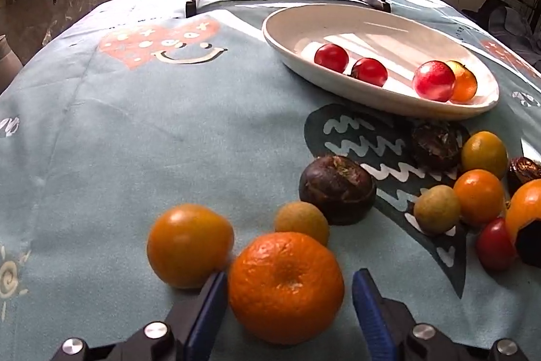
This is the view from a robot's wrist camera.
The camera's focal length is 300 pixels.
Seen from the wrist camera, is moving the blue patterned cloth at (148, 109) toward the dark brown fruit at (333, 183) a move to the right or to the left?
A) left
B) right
B
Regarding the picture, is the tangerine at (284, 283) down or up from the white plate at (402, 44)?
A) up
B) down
B
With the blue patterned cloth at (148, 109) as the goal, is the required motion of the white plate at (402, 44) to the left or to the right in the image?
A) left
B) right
A
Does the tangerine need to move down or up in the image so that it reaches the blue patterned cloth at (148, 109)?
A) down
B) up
B
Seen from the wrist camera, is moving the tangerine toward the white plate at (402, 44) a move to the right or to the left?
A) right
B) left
A
